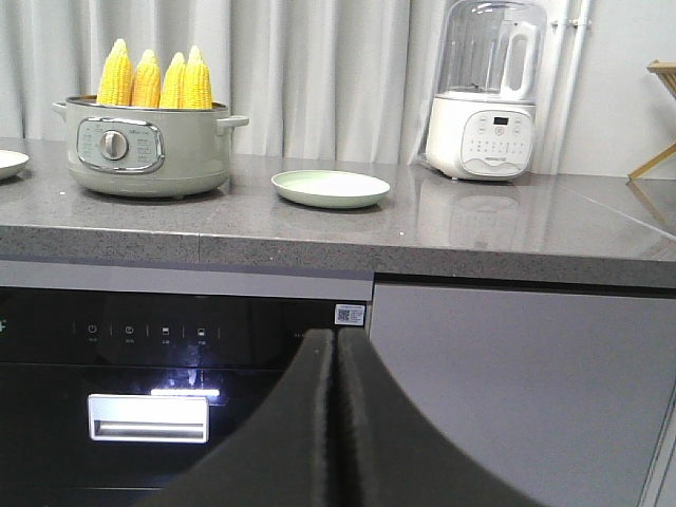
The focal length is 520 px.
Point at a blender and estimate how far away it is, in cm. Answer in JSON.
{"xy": [488, 89], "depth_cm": 111.5}
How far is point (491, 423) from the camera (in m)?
0.77
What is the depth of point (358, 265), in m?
0.68
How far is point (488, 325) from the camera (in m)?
0.72
